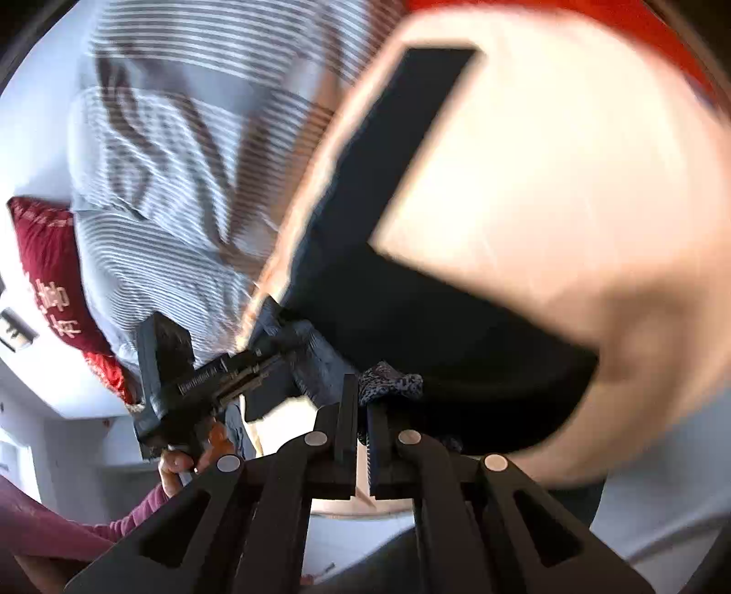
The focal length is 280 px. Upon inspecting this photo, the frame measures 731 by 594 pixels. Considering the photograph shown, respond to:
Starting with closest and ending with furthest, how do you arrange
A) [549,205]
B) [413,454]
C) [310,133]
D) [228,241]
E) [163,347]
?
1. [413,454]
2. [549,205]
3. [163,347]
4. [310,133]
5. [228,241]

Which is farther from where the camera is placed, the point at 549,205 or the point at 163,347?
the point at 163,347

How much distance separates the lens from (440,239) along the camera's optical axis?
0.765ft

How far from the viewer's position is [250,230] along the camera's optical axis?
1.523 ft

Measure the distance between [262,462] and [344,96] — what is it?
42.0 centimetres

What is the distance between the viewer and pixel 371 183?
0.30 metres

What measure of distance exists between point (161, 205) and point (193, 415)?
38.9 cm

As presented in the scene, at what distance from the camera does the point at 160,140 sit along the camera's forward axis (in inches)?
11.77

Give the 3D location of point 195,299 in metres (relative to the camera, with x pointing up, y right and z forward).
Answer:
(0.025, -0.389, 0.592)

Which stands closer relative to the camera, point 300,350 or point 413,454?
point 413,454

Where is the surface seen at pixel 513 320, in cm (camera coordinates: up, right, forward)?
(-0.7, 11.2, 18.1)

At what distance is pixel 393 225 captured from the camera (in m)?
0.28

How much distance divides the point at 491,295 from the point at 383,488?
17.3 cm

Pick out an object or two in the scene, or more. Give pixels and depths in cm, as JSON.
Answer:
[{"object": "pants", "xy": [410, 292], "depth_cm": 25.9}]

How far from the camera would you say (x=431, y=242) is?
0.24 meters

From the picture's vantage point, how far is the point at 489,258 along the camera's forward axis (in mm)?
197

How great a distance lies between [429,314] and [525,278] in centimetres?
9.2

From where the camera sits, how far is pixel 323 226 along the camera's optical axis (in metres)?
0.38
